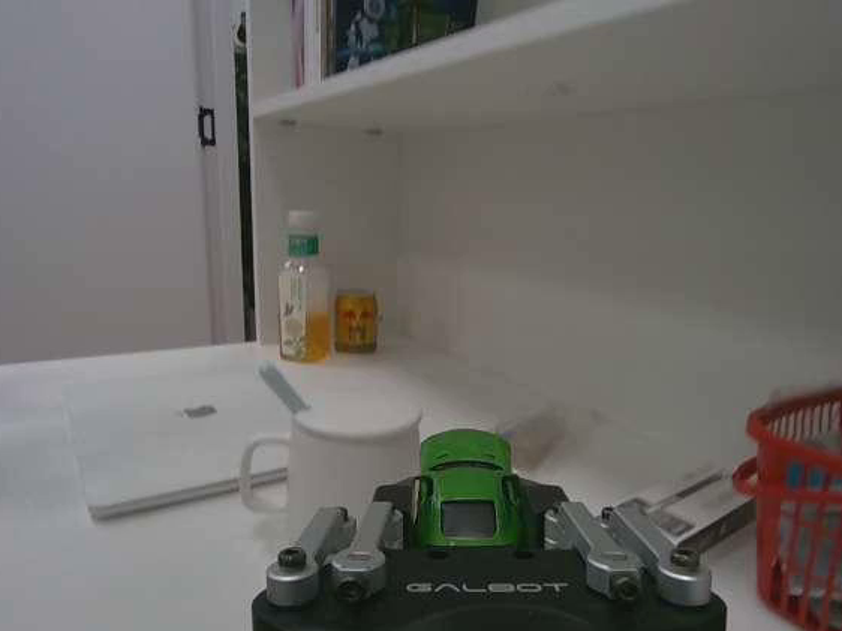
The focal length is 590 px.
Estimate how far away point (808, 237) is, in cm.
45.7
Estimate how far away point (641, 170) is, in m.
0.575
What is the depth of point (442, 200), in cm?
86.5
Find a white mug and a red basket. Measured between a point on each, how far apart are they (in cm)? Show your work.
White mug: at (352, 442), depth ≈ 35.2 cm
Red basket: at (839, 505), depth ≈ 29.2 cm
Difference across the image ≈ 25.4 cm
Depth difference = 35.2 - 29.2 = 6.0 cm
Distance = √(difference across the image² + depth difference²) = √(25.4² + 6.0²) = 26.1 cm
